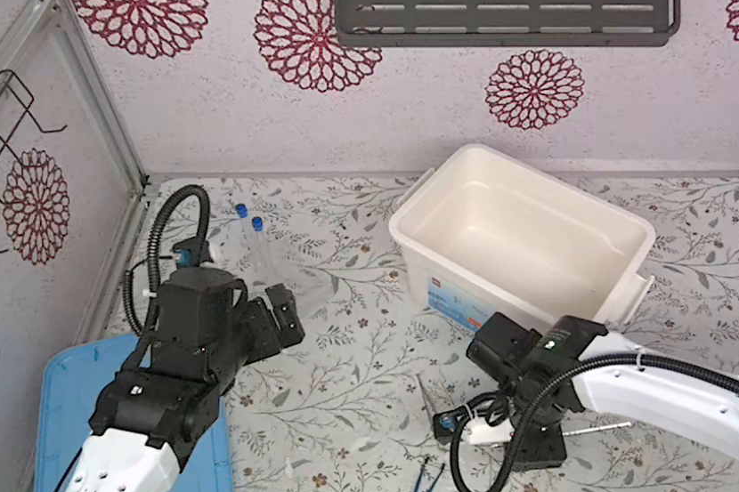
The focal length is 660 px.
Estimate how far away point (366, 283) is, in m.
1.09
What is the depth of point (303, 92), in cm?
114.0
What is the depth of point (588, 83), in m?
1.14
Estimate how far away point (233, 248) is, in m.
1.13
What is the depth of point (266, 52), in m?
1.08
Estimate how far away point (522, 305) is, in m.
0.85
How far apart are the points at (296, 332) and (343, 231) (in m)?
0.45
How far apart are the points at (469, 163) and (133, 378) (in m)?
0.64
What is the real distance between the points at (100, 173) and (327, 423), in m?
0.62
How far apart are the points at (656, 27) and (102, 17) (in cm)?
83.5
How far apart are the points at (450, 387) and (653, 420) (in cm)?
43.6
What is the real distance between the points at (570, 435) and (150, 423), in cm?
59.3
